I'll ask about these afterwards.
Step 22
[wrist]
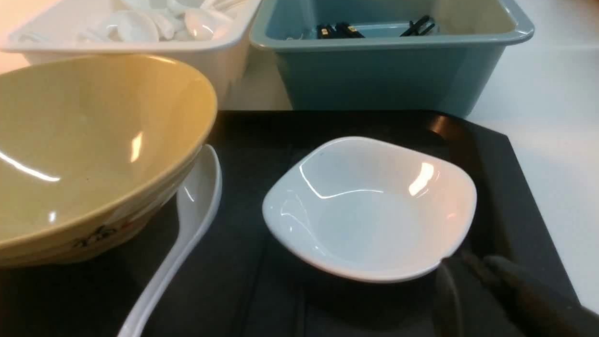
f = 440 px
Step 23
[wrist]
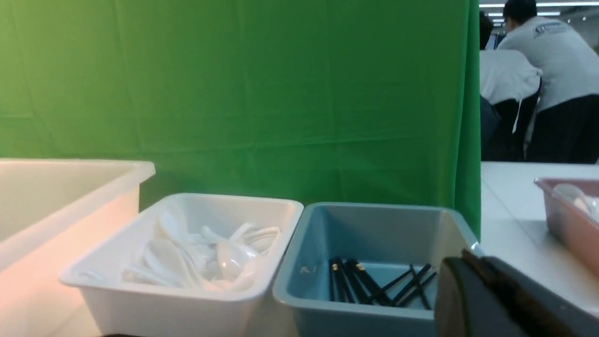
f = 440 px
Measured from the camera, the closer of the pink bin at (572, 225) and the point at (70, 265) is the point at (70, 265).
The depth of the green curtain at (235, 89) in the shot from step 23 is 67 cm.
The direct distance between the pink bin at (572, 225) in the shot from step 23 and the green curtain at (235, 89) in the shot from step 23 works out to 61 cm.
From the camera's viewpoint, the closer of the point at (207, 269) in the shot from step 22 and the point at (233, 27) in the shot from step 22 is the point at (207, 269) in the shot from step 22.
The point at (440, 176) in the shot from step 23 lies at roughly 66 cm from the camera.
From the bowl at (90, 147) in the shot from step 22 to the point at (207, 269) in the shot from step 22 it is 16 cm.
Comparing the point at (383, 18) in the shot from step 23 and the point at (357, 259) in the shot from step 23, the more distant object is the point at (357, 259) in the shot from step 23.
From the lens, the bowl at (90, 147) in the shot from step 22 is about 37 cm away.
